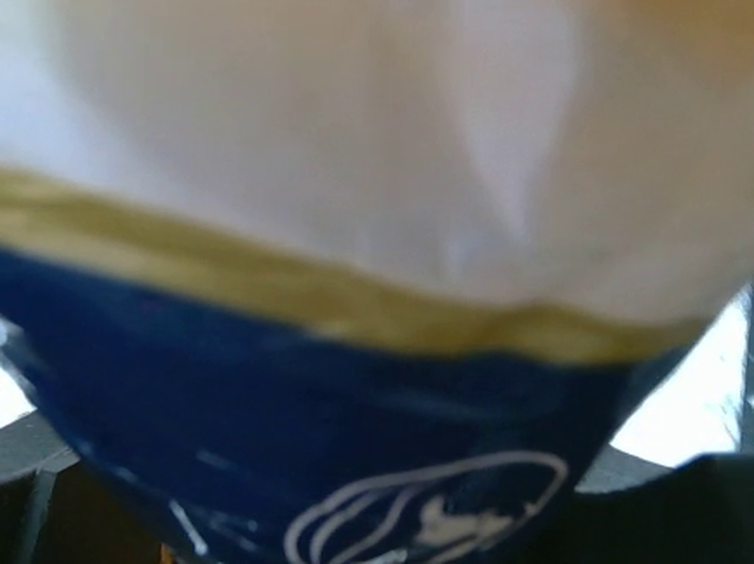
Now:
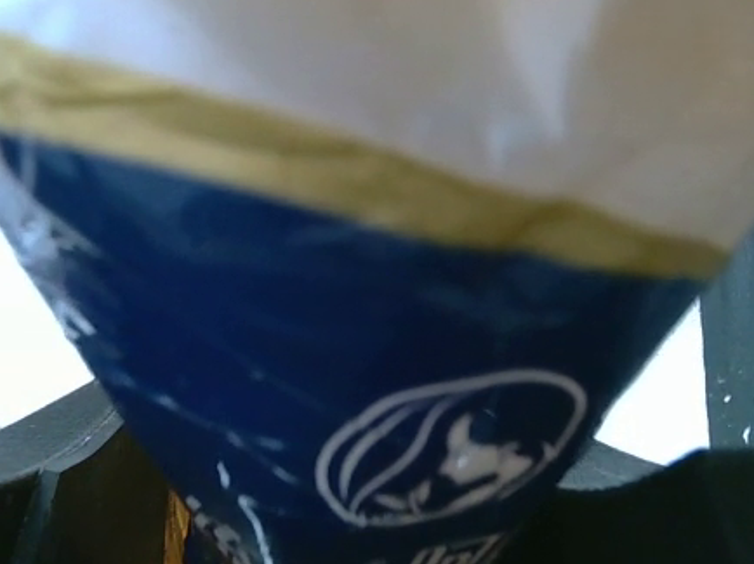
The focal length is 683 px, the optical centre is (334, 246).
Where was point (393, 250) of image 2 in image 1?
moved
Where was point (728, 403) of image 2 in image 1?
hidden
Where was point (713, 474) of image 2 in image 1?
on the gripper
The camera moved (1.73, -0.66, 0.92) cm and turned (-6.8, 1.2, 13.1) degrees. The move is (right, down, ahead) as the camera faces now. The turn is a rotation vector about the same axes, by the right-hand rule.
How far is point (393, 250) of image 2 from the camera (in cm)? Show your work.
Same point in image 1: it moved, so can't triangulate
Depth by eye ≈ 4.7 cm
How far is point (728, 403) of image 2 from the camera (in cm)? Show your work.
Same point in image 1: hidden, so can't triangulate
Depth by eye ≈ 21.2 cm
